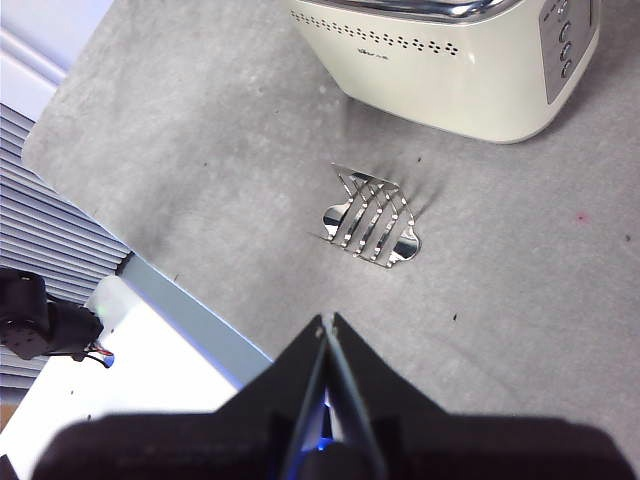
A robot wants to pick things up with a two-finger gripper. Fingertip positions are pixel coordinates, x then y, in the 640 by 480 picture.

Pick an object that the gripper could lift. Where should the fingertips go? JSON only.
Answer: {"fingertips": [[372, 196], [386, 173]]}

